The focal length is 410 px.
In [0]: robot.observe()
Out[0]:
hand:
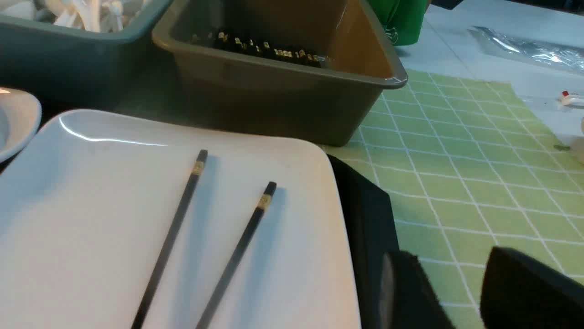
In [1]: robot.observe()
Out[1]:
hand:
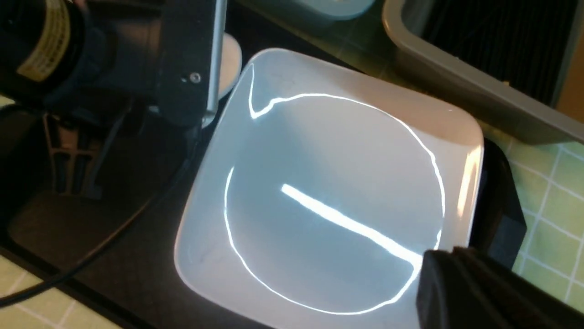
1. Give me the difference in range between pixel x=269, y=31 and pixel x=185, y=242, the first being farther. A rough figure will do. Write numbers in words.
Seven centimetres
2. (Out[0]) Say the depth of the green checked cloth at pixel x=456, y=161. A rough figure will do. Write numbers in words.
Forty-four centimetres
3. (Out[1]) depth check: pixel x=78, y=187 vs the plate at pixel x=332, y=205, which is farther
The plate at pixel x=332, y=205
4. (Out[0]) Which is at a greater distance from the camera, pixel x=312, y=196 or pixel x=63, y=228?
Pixel x=312, y=196
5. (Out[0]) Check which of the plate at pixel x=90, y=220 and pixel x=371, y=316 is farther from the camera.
The plate at pixel x=90, y=220
